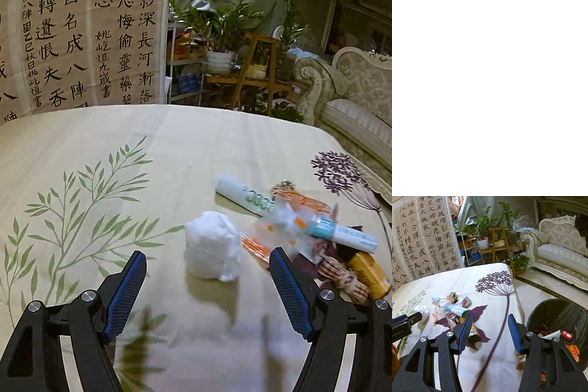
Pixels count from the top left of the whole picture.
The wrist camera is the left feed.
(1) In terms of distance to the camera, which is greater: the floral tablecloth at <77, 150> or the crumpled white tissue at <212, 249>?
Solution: the floral tablecloth
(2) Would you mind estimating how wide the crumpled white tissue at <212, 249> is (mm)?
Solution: 36 millimetres
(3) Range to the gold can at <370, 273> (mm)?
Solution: 129 millimetres
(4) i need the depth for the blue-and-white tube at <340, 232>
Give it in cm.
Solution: 14.9 centimetres
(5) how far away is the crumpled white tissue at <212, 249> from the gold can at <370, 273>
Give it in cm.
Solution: 14.2 centimetres
